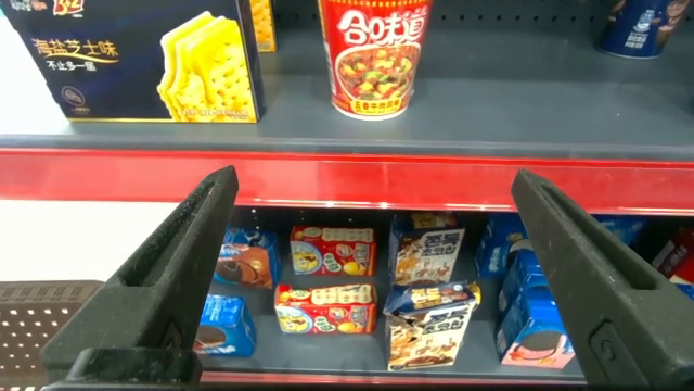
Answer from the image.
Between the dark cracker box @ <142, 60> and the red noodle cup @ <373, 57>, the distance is 17 cm.
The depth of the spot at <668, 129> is 29 cm.
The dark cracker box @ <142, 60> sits 26 cm from the camera.
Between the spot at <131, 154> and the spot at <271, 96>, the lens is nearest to the spot at <131, 154>.
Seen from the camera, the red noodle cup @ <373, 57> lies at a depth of 25 cm.
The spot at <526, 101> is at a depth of 33 cm.
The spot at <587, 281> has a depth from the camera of 9 cm.
